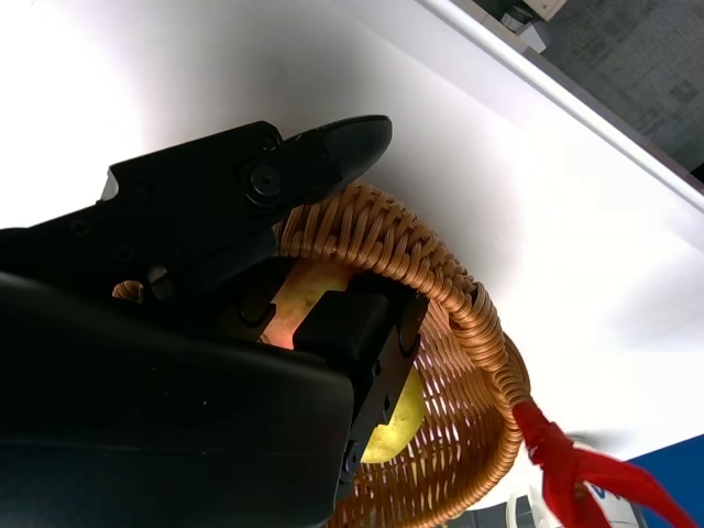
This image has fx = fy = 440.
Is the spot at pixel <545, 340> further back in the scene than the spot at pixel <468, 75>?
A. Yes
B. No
A. Yes
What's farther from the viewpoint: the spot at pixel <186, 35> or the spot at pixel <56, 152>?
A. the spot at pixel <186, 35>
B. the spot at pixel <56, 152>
B. the spot at pixel <56, 152>
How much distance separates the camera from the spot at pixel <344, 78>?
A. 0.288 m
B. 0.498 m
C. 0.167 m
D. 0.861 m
C. 0.167 m
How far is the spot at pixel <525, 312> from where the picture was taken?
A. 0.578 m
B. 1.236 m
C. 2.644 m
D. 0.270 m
D. 0.270 m
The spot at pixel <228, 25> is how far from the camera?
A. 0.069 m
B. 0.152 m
B. 0.152 m
